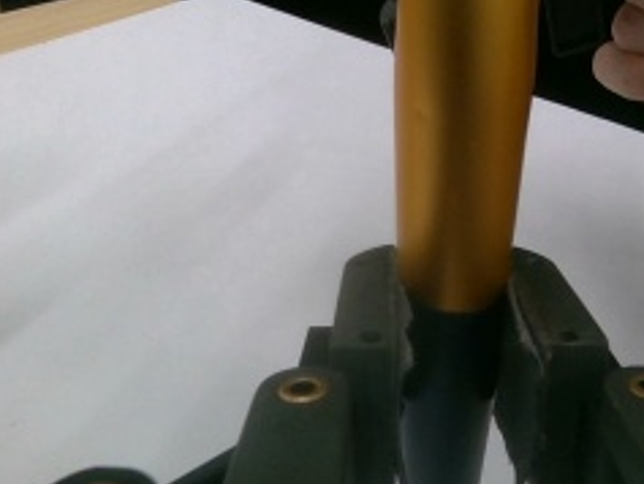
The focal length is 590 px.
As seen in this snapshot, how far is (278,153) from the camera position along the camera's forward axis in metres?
0.362

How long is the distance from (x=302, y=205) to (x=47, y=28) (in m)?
0.316

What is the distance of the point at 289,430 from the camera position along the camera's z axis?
0.063 meters

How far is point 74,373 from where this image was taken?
22.4cm

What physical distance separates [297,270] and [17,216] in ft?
0.429

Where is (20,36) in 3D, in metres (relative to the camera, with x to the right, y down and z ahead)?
(-0.230, -0.158, 0.486)

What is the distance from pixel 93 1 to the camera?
567 mm

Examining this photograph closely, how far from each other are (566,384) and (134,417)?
178 mm

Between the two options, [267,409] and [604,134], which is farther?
[604,134]

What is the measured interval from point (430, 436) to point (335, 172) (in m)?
0.271

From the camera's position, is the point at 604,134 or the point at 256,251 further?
the point at 604,134

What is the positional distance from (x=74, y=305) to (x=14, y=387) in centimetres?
4.2

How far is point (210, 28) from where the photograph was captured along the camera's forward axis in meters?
0.500

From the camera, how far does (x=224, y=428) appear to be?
0.212 metres

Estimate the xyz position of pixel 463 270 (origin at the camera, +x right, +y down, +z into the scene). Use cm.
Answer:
(1.9, 0.4, 7.6)

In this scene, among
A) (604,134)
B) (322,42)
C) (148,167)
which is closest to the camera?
(148,167)

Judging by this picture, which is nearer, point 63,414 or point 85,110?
point 63,414

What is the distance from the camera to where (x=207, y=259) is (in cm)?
28.1

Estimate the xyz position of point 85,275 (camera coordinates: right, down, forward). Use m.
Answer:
(-0.100, 0.015, 0.264)

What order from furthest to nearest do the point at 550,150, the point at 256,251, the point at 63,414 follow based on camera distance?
the point at 550,150 → the point at 256,251 → the point at 63,414

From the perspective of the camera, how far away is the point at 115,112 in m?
0.374

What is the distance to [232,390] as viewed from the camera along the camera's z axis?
0.225 m

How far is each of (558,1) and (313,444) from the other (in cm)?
16.5
